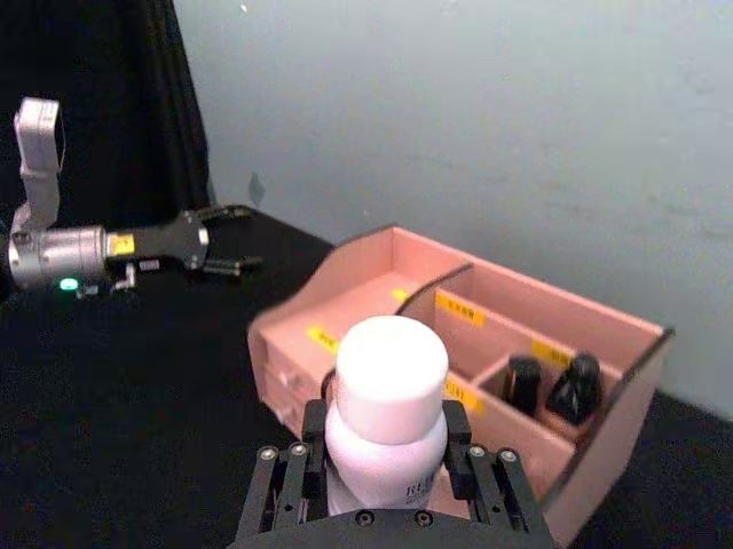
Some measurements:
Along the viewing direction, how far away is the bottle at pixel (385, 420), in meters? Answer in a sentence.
From the viewpoint of this photo, the bottle at pixel (385, 420) is 0.122 m away.
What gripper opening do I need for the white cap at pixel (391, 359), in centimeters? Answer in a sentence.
The span of the white cap at pixel (391, 359) from edge to edge is 2.9 cm.
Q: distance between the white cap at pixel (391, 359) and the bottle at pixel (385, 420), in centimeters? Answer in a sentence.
The white cap at pixel (391, 359) and the bottle at pixel (385, 420) sit about 1.6 cm from each other.
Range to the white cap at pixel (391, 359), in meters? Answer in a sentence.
The camera sees the white cap at pixel (391, 359) at a depth of 0.125 m.
